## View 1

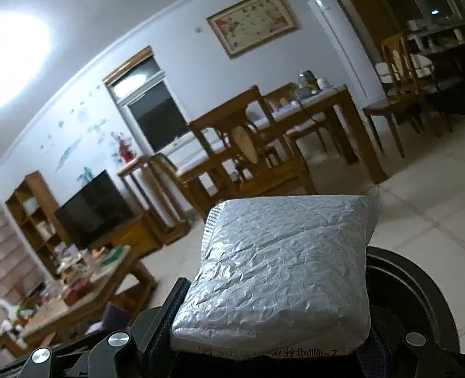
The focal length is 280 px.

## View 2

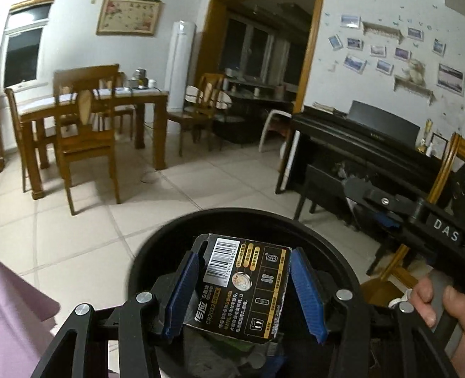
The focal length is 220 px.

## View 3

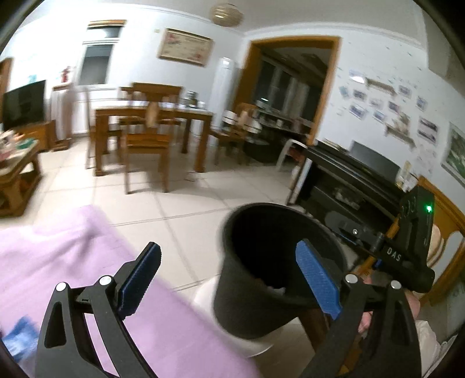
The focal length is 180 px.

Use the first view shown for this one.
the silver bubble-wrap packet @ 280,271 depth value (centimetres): 9
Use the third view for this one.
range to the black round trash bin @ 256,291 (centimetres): 22
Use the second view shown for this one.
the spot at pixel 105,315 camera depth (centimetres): 7
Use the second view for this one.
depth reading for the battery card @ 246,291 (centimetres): 10
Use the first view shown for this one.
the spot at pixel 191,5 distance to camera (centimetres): 316
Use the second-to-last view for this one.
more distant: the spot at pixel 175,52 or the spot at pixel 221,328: spot at pixel 175,52
